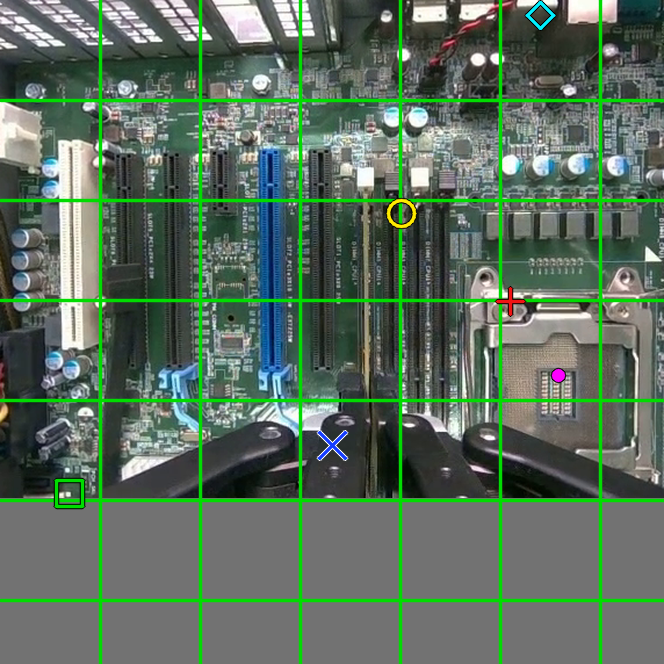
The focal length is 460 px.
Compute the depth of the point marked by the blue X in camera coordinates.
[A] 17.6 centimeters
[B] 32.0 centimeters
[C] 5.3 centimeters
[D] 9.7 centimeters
[D]

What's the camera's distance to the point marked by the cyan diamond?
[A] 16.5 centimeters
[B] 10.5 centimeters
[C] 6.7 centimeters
[A]

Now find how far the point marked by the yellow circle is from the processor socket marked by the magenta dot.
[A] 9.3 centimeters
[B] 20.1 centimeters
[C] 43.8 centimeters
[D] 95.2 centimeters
[A]

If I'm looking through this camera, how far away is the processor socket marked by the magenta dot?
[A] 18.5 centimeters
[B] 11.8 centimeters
[A]

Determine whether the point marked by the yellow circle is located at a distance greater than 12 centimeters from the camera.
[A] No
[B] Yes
[B]

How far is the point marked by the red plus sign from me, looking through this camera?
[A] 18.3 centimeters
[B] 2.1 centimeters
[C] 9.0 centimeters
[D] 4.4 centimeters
[A]

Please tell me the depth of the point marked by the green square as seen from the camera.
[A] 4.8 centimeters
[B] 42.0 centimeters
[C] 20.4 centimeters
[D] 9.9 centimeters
[C]

